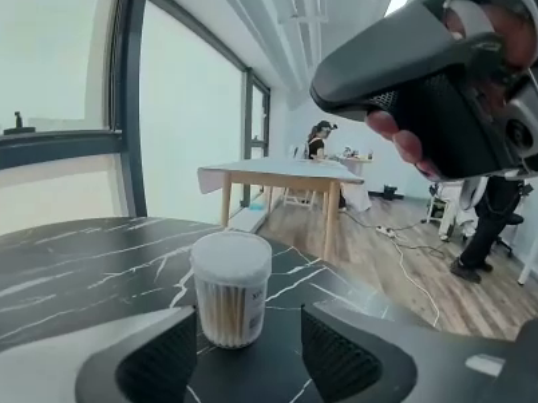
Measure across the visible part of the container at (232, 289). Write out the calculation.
Actual span ≈ 4.9 cm
Edges: (194, 289), (266, 289)
Apparent span = 266 − 194 = 72 px
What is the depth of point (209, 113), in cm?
158.1
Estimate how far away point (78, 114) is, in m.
0.650
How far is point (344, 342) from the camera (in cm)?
6.8
